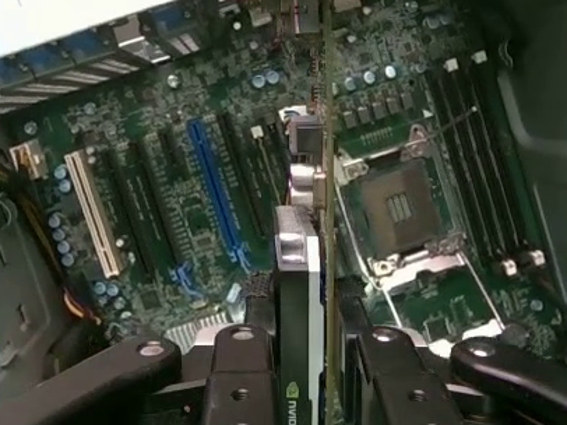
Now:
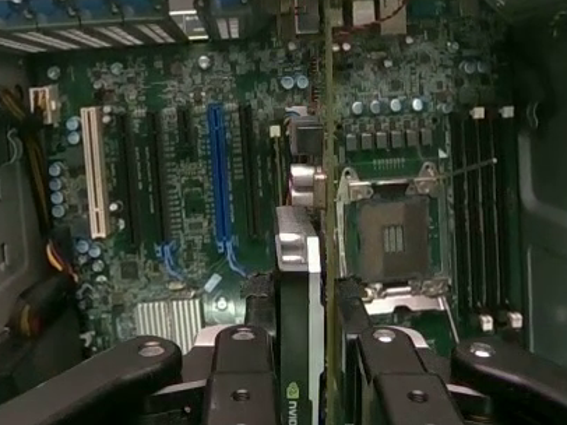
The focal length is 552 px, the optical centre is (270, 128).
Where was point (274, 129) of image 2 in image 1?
[256, 129]
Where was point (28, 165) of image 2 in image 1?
[27, 223]
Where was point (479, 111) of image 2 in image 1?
[452, 62]
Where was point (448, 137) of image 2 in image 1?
[429, 96]
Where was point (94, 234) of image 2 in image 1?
[107, 273]
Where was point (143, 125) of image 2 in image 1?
[128, 156]
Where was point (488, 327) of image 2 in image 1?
[512, 272]
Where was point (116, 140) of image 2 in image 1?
[107, 178]
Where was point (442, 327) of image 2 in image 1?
[466, 282]
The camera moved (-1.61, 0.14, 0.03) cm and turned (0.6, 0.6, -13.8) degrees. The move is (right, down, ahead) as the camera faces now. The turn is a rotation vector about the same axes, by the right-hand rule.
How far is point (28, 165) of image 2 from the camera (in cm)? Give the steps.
Same point in image 1: (27, 223)
Lens distortion: small
With the camera's turn undone = (27, 223) rotated by (-0.6, -0.6, 13.8) degrees = (3, 168)
Shift in x = 3 - 28 = -25 px
Pixels from centre = 3 - 270 = -267 px
Depth = (focal length * move right - pixels from centre * move ahead) / shift = (552 * (-1.61) - (-267) * 0.03) / (-25) = (-888.72 - (-8.01)) / (-25) = -880.71 / (-25) = 35.2 cm
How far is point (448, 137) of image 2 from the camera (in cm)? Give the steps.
Same point in image 1: (429, 96)
Lens distortion: small
With the camera's turn undone = (429, 96) rotated by (-0.6, -0.6, 13.8) degrees = (425, 140)
Shift in x = 425 - 448 = -23 px
Pixels from centre = 425 - 270 = 155 px
Depth = (focal length * move right - pixels from centre * move ahead) / shift = (552 * (-1.61) - 155 * 0.03) / (-23) = (-888.72 - 4.65) / (-23) = -893.37 / (-23) = 38.8 cm
